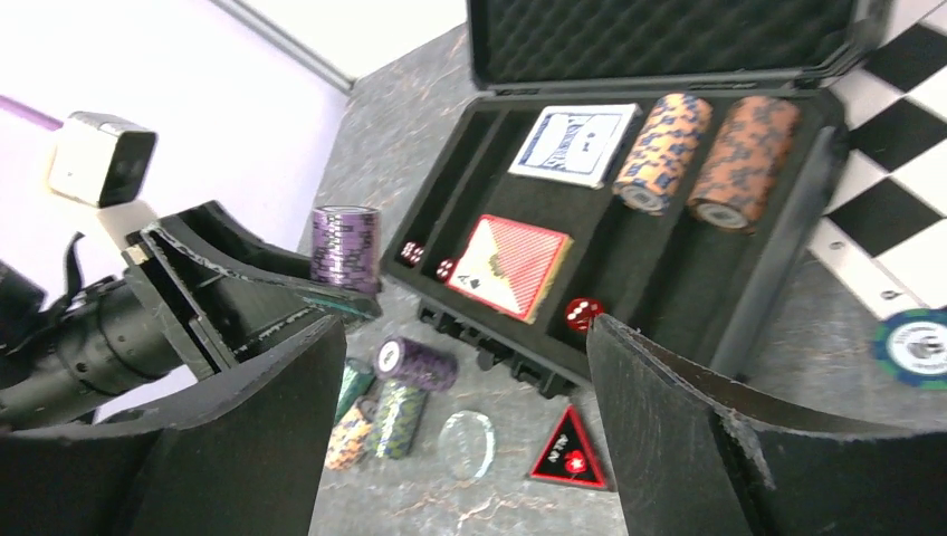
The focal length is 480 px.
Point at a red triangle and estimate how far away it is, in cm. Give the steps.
Location: (567, 447)
Edge pixels: (568, 482), (579, 413)
Span in the image = sqrt((579 - 568)^2 + (482 - 413)^2) = 70 px
Real span: about 4.8 cm
Depth = focal length * real span / span in the image = 480 * 4.8 / 70 = 32.9 cm
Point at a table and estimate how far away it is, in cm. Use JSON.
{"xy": [804, 369], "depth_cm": 26.8}
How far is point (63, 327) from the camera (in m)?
0.257
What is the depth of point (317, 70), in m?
0.897
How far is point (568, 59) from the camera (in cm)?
41.4
